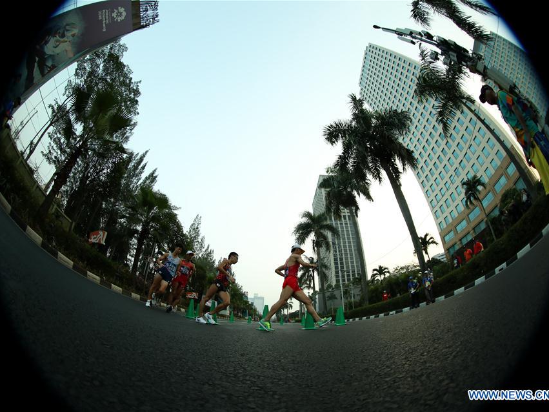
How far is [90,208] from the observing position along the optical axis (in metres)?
2.91

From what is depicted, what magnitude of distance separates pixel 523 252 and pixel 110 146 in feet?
11.0

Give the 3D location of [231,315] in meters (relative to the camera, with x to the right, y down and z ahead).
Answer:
(-2.05, 5.22, 12.91)

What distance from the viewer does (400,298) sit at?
50.0 ft

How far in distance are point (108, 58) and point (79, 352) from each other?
3918mm

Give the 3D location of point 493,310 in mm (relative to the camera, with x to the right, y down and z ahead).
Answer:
(1405, 669, 1705)

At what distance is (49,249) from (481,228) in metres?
2.69

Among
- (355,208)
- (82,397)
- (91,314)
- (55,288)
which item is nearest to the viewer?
(82,397)

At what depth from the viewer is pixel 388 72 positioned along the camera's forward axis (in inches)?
156

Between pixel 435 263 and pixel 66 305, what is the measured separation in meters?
4.69

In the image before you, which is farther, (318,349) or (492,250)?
(318,349)

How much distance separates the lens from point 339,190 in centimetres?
2319

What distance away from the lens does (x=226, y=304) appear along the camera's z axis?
5.81 meters

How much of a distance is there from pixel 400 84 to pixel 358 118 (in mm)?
14753

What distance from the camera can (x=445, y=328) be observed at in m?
1.94

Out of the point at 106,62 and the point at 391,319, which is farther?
the point at 391,319

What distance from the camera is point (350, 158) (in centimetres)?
1705

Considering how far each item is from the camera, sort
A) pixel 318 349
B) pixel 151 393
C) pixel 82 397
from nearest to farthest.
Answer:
pixel 82 397, pixel 151 393, pixel 318 349

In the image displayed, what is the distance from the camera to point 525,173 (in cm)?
137

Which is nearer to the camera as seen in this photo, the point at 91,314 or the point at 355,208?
the point at 91,314

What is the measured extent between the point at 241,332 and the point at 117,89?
11.3ft

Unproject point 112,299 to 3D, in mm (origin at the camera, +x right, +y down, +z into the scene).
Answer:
(-2054, 1194, 3469)

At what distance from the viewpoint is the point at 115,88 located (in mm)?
2697
